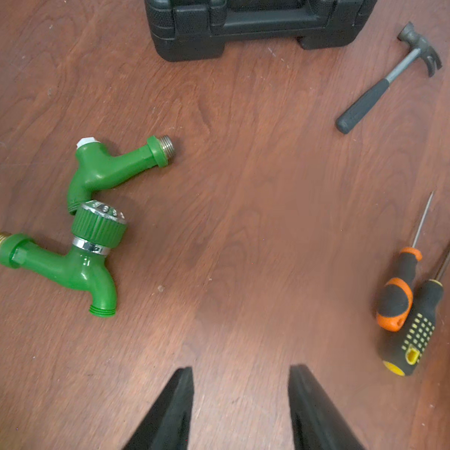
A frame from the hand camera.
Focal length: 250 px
Query: In a top-to-bottom list of what's in the photo, would the green tap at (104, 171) be placed after the black-and-yellow screwdriver at (407, 342)?
[a] yes [b] no
Result: [b]
Query: If I put my fingers on the right side of the orange-and-black screwdriver at (397, 296), from the camera's view, are they between the orange-and-black screwdriver at (397, 296) and the green tap?
[a] yes [b] no
Result: [b]
Query: A graduated filter darkens the photo progressively toward its top edge. Which of the black-and-yellow screwdriver at (407, 342) or the green tap gets darkened more?
[a] the green tap [b] the black-and-yellow screwdriver
Result: [a]
Query: If a robot asked for the leftmost of the orange-and-black screwdriver at (397, 296) and the green tap picked the orange-and-black screwdriver at (397, 296), did it make a mistake?
[a] yes [b] no
Result: [a]
